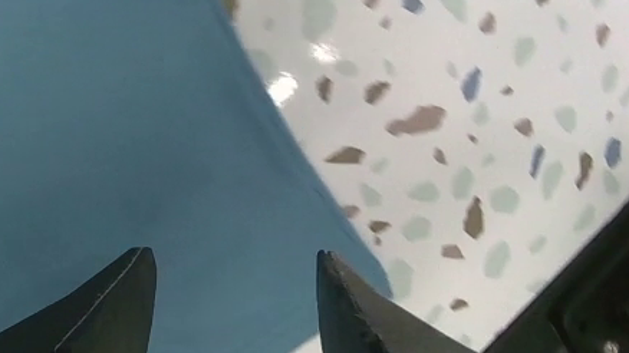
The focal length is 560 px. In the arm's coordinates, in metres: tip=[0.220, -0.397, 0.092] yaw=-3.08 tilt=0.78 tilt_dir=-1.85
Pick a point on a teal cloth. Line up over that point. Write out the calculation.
Teal cloth: pixel (30, 95)
Where the gripper would land: (177, 207)
Gap right in the picture ~ -0.052 m
Gap up in the picture ~ 0.043 m
Picture right, in the arm's axes = (cos(yaw), sin(yaw)) = (cos(-3.08), sin(-3.08)) = (-0.998, -0.062)
Picture up, in the arm's axes = (-sin(yaw), cos(yaw)) = (0.062, -0.998)
Move = gap right * picture right + gap up * picture up = -0.052 * (-0.998, -0.062) + 0.043 * (0.062, -0.998) = (0.055, -0.040) m
Goal = tip + move = (0.220, -0.397) + (0.055, -0.040) = (0.275, -0.437) m
Length of the move = sqrt(0.055**2 + (-0.040)**2) = 0.068 m
Lined up before moving (within 0.02 m)? 0.068 >= 0.02, so no
